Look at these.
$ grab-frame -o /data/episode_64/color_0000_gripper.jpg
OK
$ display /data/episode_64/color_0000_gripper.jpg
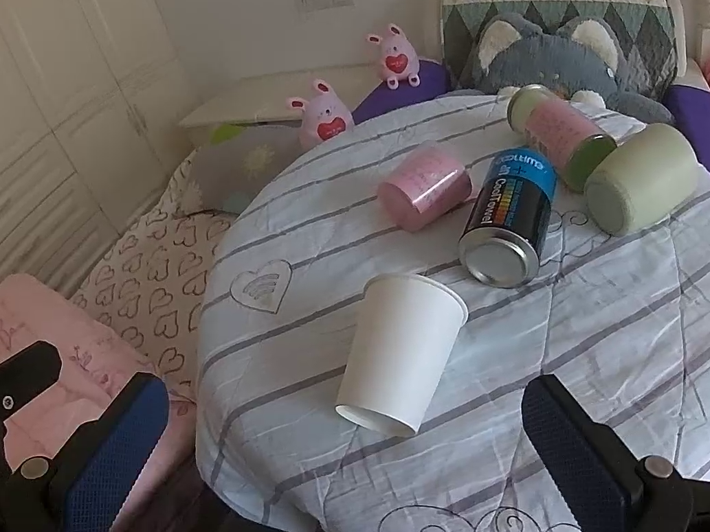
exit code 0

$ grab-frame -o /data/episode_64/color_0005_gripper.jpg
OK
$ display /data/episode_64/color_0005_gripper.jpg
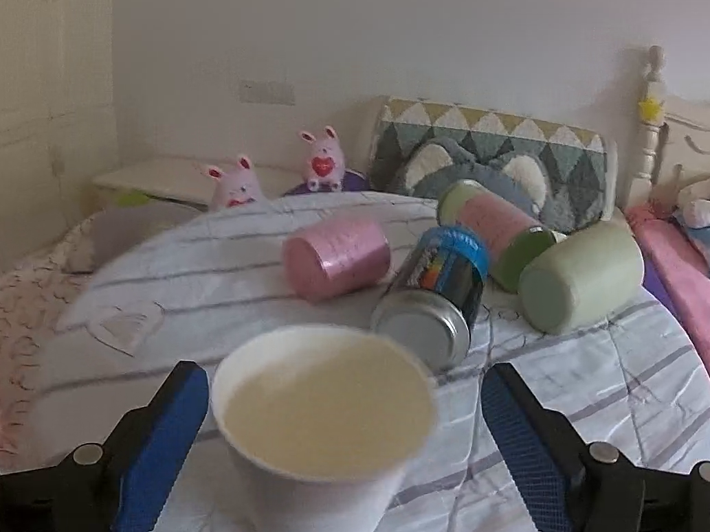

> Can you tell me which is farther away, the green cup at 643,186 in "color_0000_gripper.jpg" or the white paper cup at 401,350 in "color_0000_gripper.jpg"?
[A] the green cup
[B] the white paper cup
A
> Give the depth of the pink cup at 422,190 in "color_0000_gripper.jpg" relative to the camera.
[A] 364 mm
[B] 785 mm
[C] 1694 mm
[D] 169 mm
A
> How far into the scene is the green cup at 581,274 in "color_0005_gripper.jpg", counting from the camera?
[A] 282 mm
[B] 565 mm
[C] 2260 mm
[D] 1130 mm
A
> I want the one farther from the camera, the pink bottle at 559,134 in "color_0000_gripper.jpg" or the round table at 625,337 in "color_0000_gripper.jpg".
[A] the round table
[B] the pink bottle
B
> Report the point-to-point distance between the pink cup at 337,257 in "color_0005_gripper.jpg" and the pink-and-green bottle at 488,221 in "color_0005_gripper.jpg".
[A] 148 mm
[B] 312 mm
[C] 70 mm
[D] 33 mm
A
